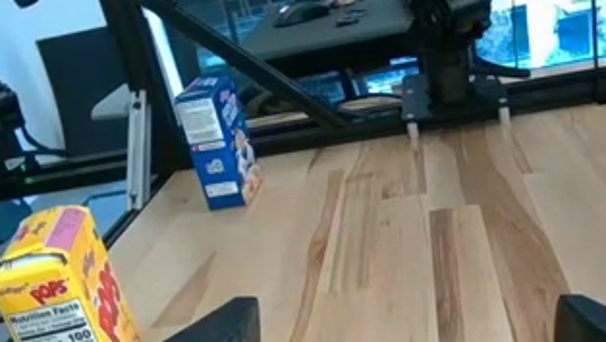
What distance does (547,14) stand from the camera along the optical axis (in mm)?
1086

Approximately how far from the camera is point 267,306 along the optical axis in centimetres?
46.5

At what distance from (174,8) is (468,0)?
331 mm

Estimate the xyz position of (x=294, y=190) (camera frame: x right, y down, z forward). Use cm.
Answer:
(-0.8, 2.1, 66.8)

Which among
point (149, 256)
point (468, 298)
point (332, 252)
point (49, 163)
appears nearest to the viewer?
point (468, 298)

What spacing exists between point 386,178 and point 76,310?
1.243 ft

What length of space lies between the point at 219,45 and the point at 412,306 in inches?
17.13

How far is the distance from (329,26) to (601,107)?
629 mm

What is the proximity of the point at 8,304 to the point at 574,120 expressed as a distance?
0.577 m

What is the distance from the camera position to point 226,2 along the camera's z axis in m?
1.900

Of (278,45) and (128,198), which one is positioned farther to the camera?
(278,45)

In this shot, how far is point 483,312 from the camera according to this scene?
1.288ft

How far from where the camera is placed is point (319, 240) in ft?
1.780

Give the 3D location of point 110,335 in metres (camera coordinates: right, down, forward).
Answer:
(-0.105, 0.091, 0.350)

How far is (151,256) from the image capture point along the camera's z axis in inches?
23.40

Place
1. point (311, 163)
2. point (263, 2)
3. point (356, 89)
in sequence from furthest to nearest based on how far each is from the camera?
point (263, 2), point (356, 89), point (311, 163)

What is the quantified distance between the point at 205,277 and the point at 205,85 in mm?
201

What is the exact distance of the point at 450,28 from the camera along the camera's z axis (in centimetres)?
67.9

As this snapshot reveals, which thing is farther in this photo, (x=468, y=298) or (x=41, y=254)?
(x=468, y=298)

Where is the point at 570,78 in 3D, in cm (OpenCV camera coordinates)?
(32.6, -11.3, 74.5)

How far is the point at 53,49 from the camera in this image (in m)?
3.654

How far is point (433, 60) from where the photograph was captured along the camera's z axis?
0.719 meters

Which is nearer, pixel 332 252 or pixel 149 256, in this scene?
pixel 332 252
